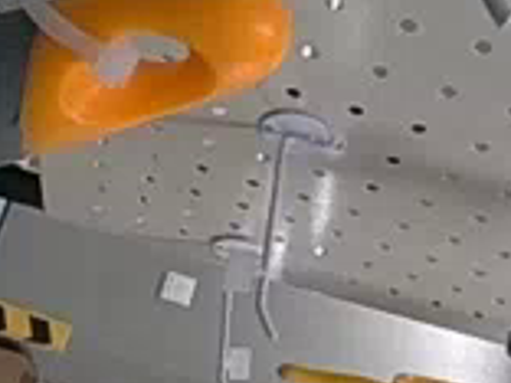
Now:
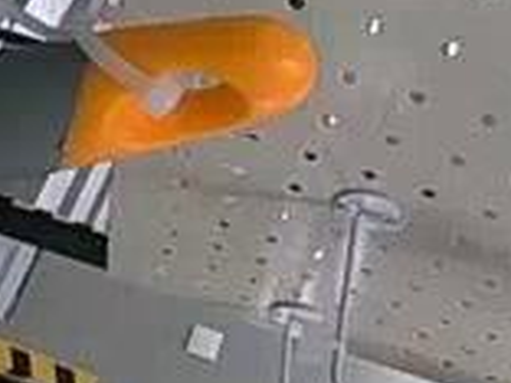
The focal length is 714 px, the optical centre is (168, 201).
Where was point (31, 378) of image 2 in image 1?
[6, 330]
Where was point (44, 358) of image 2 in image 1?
[18, 310]
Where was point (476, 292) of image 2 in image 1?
[413, 215]
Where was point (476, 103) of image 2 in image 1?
[394, 6]
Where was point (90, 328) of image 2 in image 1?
[63, 279]
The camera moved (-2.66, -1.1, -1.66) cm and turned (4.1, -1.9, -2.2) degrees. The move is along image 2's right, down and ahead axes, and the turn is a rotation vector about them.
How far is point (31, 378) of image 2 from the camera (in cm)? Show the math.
Match in image 1: (6, 330)
Lens distortion: small
Without the rotation = (6, 330) rotated by (-4.1, 1.9, 2.2) degrees = (23, 376)
Parallax in x = 23 - 31 = -8 px, too small to triangulate
Depth by eye ≈ 274.7 cm
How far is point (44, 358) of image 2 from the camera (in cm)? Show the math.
Match in image 1: (18, 310)
Lens distortion: small
Without the rotation = (18, 310) rotated by (-4.1, 1.9, 2.2) degrees = (36, 357)
Parallax in x = 36 - 44 = -8 px, too small to triangulate
Depth by eye ≈ 272.2 cm
